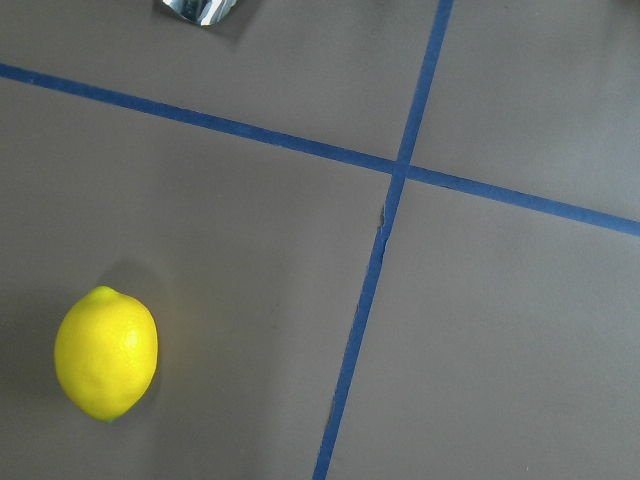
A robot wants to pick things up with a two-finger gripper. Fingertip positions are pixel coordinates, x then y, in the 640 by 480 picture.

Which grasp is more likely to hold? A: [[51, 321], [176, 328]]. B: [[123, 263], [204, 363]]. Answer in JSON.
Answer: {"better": "A", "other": "misses"}

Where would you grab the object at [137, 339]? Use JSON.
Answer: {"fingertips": [[68, 306], [159, 392]]}

